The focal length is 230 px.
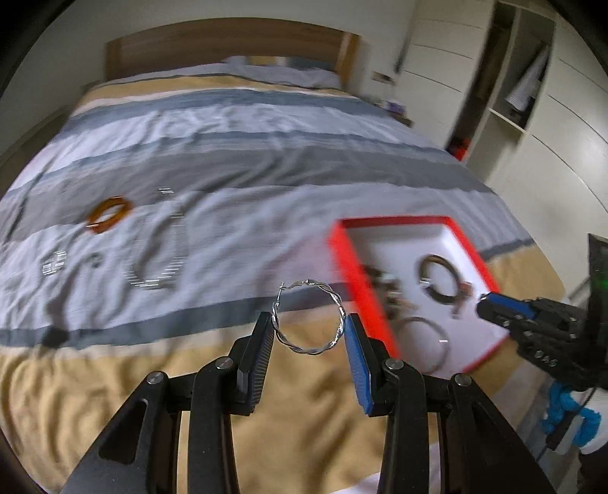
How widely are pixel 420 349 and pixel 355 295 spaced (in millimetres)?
95

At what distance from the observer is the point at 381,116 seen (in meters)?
0.881

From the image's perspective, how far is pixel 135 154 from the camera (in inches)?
13.80

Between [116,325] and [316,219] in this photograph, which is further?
[316,219]

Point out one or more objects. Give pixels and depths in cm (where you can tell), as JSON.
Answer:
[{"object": "wooden headboard", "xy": [228, 49]}, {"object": "silver necklace", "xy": [160, 279]}, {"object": "striped bedspread", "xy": [228, 152], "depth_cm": 39.3}, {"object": "red-rimmed white box", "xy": [344, 262], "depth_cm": 24.9}, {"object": "twisted silver hoop earring", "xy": [334, 300]}, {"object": "amber bangle", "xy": [109, 214]}]

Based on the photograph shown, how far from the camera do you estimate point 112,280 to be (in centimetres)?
18.5

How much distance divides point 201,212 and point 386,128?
0.752 meters

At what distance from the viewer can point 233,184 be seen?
323mm

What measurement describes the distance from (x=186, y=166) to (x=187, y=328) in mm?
289

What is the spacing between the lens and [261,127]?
515 mm

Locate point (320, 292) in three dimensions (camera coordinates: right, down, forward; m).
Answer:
(0.012, 0.034, 0.235)

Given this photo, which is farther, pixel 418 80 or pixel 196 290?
pixel 418 80

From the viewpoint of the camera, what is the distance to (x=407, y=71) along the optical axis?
1.371 m

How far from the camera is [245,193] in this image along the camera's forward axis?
314 millimetres

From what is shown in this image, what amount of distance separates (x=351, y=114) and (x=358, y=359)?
0.937 meters

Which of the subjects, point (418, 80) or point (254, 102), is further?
point (418, 80)

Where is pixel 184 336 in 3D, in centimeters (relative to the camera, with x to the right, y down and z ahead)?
(-10.8, 6.7, 17.4)

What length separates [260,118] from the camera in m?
0.571
